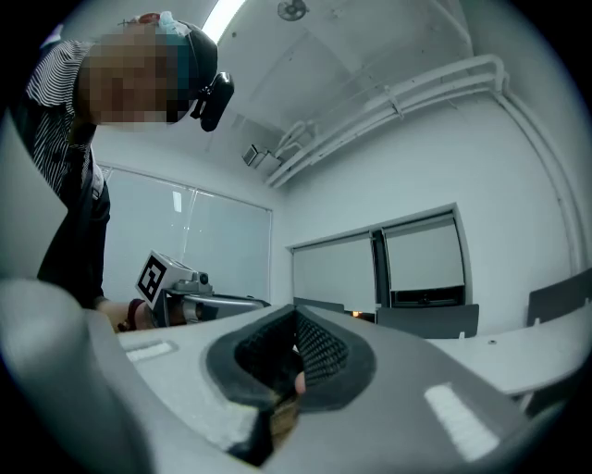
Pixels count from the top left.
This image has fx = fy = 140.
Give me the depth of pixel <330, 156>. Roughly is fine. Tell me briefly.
About 6 feet from the camera.
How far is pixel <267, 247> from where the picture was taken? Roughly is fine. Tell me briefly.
Somewhere near 7 feet.
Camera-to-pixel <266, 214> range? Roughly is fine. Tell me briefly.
Roughly 7 feet.
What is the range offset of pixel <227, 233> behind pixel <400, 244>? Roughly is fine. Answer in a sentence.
It's 2 feet deeper.
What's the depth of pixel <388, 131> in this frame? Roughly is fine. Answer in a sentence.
That's 4 feet.
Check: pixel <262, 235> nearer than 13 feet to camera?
yes
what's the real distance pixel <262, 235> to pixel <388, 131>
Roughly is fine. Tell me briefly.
Roughly 7 feet.
